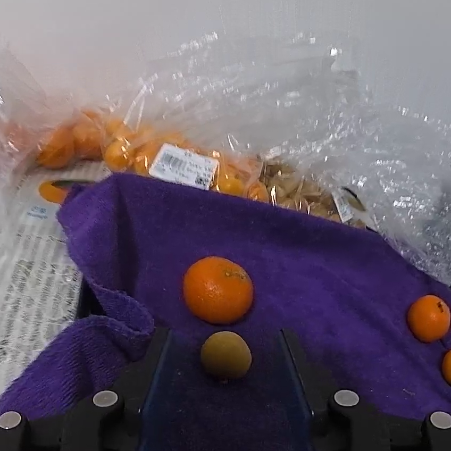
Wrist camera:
Suppose the image is cut down the middle and the two halves trade places. Would the part of the purple towel near 316,267 then sit in the left-hand half?
A: yes B: no

A

Suppose a fan blew on the purple towel near 316,267 from the side that faces away from the centre of the picture. Which way would it get pushed, right or left?
A: right B: left

B

